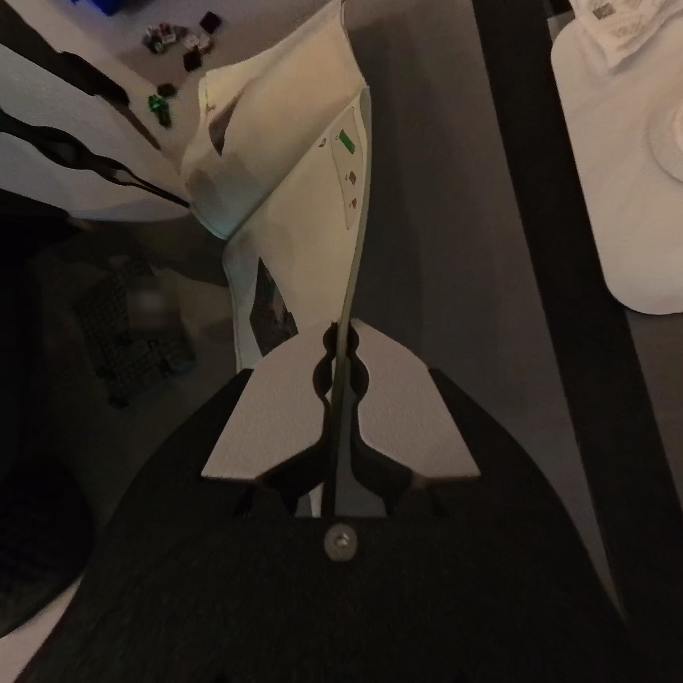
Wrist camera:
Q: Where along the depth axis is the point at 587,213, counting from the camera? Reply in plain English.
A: Roughly 0.204 metres.
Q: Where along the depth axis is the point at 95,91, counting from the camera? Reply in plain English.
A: Roughly 0.140 metres.
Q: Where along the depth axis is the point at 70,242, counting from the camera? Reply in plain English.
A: Roughly 0.308 metres.
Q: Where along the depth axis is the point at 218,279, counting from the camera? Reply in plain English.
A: Roughly 0.265 metres.
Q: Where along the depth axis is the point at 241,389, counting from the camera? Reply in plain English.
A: Roughly 0.087 metres.
